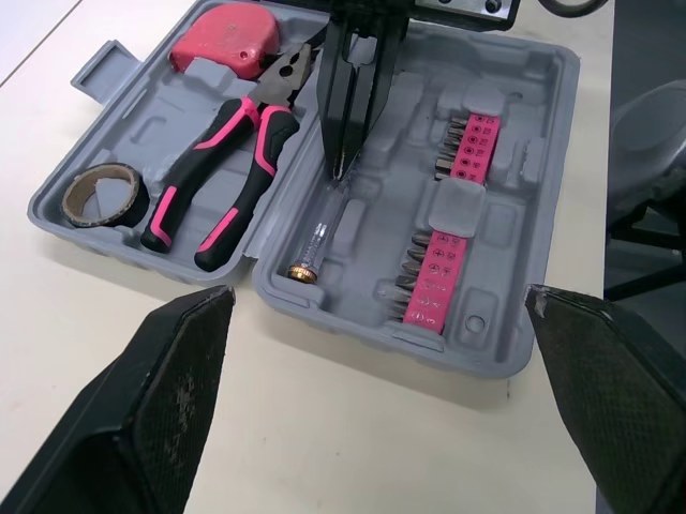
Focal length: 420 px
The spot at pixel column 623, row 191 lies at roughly 34 cm from the camera.
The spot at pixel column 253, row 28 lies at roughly 27 cm from the camera.
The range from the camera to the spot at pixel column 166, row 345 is 7 cm.
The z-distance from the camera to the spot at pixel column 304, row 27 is 28 cm.
